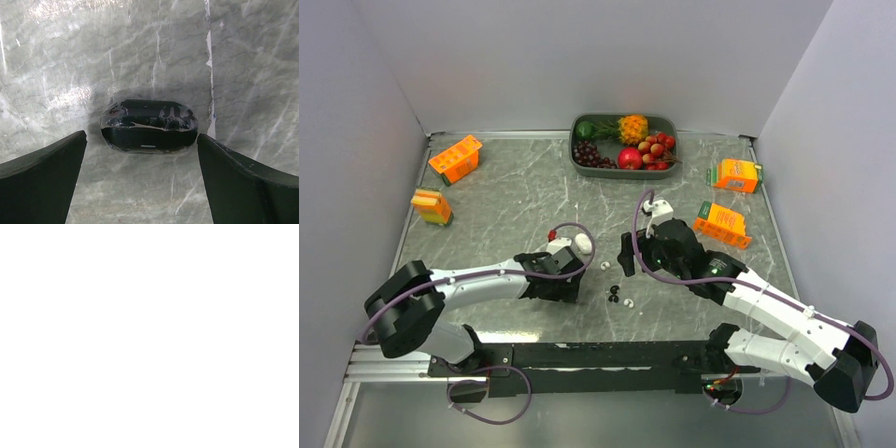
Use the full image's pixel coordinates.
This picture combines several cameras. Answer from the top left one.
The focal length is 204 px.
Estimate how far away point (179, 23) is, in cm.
12.8
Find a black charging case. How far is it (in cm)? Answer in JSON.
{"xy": [149, 124], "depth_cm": 12.9}
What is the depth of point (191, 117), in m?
0.133
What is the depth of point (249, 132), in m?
0.159
